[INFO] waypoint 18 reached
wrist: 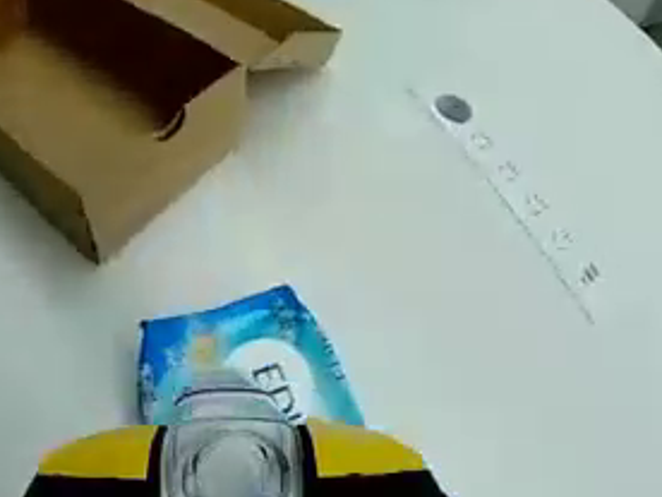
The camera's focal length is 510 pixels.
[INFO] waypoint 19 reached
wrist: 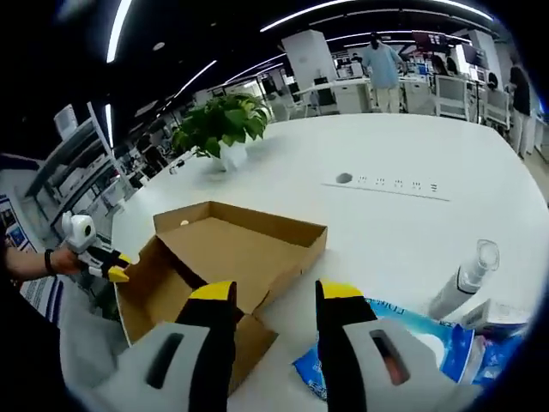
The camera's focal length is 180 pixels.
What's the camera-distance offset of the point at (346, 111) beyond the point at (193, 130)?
The point at (346, 111) is 2.056 metres farther back.
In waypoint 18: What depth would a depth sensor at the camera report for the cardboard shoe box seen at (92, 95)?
I'd say 0.403 metres.
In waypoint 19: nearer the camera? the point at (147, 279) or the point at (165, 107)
The point at (147, 279), it seems.
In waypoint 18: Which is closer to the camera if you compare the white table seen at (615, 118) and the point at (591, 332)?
The point at (591, 332) sits closer.
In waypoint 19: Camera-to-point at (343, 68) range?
The depth is 3.668 metres.
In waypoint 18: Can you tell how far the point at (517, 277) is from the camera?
The point at (517, 277) sits about 0.409 metres away.
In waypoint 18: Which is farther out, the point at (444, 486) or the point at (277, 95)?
That's the point at (277, 95).
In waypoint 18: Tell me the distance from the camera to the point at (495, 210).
0.439 metres from the camera.
